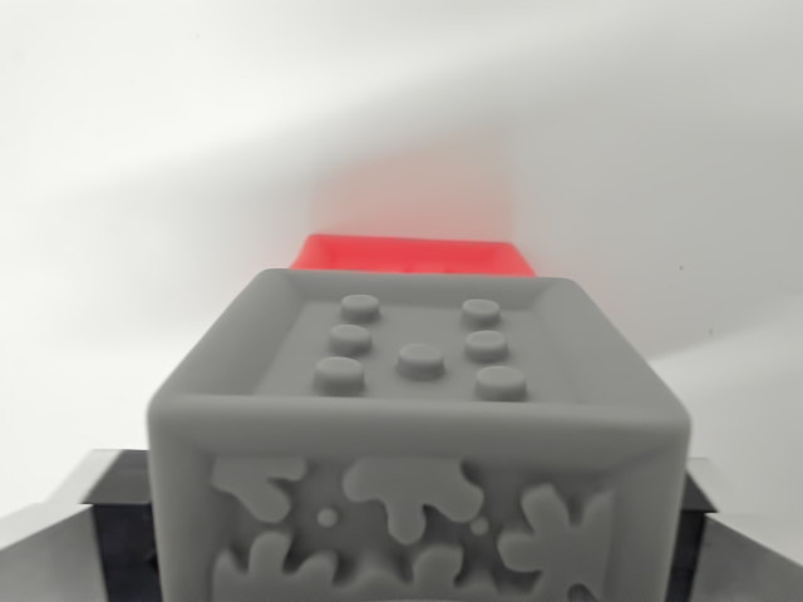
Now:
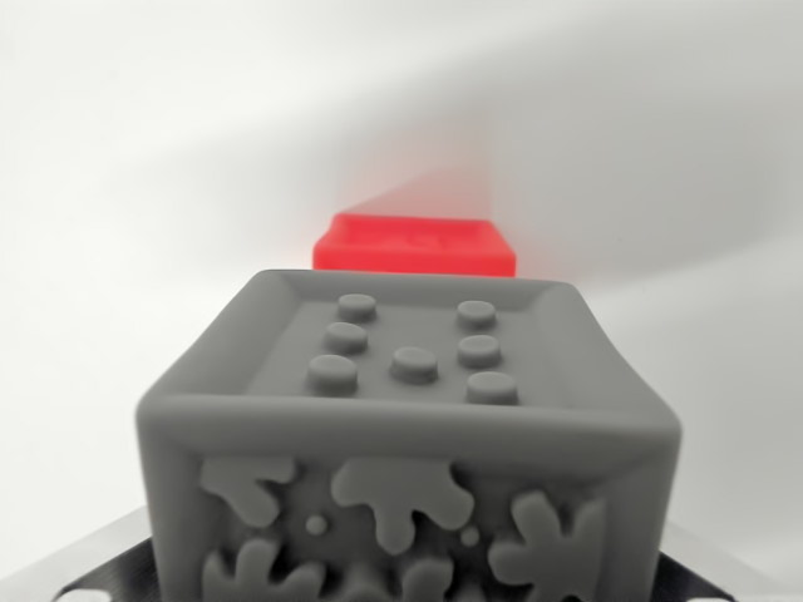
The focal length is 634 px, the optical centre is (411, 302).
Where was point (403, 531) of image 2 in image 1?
moved
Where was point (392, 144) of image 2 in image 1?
[386, 146]
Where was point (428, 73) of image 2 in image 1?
[433, 51]
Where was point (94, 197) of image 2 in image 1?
[2, 214]
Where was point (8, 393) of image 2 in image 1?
out of view
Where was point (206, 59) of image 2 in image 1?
[140, 33]
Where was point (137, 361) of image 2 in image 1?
[64, 420]
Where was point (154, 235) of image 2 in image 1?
[80, 262]
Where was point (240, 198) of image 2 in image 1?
[189, 215]
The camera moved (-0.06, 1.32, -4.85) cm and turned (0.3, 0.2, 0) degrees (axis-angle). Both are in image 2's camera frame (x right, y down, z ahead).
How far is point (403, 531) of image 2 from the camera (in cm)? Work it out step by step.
Match in image 1: it moved, so can't triangulate
Estimated depth ≈ 7.1 cm
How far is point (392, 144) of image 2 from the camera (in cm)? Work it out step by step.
Match in image 1: (386, 146)
Lens distortion: small
With the camera's turn undone = (386, 146) rotated by (-0.3, -0.2, 0) degrees = (384, 149)
Disparity in x = 384 - 392 = -8 px, too small to triangulate
Estimated depth ≈ 20.7 cm
